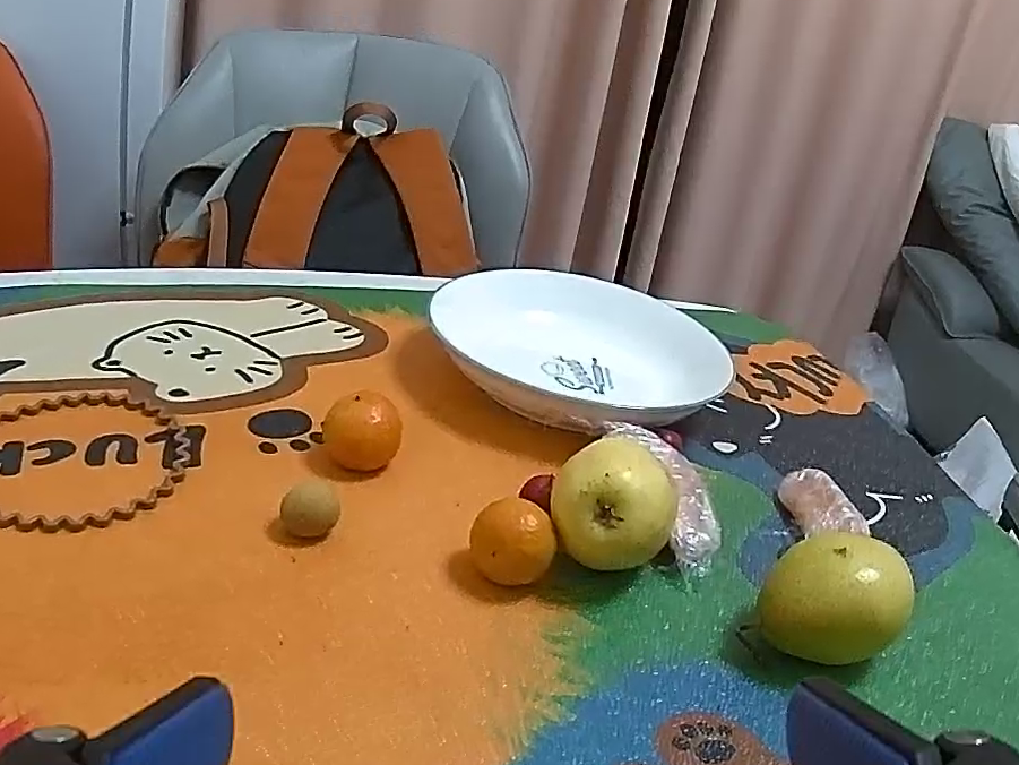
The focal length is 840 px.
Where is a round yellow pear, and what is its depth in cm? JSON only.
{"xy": [839, 590], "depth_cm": 34.9}
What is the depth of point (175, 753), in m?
0.110
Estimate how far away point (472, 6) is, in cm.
146.6
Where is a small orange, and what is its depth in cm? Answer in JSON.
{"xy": [512, 533], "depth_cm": 36.9}
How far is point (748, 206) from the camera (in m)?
1.856
